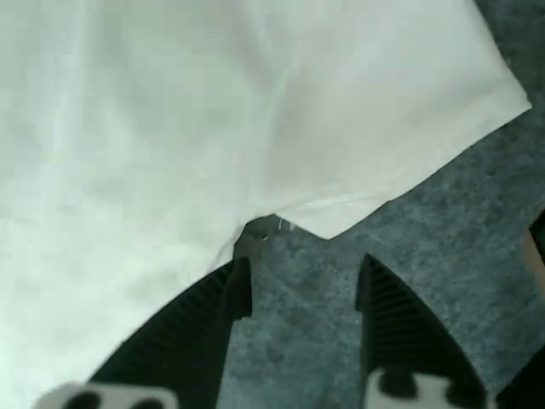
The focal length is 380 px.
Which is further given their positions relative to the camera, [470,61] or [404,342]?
[470,61]

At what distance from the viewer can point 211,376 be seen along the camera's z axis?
0.094m

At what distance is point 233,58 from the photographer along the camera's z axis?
0.574 feet

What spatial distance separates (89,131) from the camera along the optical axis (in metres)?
0.186

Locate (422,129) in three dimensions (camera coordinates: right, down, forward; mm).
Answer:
(71, -35, 181)

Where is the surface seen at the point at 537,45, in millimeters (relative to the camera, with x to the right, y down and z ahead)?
(118, -70, 169)

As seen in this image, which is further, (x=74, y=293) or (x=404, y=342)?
(x=74, y=293)

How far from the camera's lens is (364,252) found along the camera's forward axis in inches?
7.85

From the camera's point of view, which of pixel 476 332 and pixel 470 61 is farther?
pixel 476 332

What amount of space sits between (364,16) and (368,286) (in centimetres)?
12.0

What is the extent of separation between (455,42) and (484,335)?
153mm

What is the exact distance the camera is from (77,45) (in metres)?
0.175

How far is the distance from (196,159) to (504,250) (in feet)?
0.533

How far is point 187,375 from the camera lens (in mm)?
84

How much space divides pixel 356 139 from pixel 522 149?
0.256 feet

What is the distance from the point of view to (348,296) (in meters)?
0.207

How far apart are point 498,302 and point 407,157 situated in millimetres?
96

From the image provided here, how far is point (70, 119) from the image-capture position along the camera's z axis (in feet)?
0.607

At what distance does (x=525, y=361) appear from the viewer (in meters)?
0.215

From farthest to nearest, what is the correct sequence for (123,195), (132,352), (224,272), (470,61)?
(123,195) → (470,61) → (224,272) → (132,352)

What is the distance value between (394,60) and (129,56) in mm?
120

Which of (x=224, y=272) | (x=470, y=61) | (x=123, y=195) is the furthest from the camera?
(x=123, y=195)

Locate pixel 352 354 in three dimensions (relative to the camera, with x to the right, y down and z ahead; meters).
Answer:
(0.046, 0.084, 0.217)
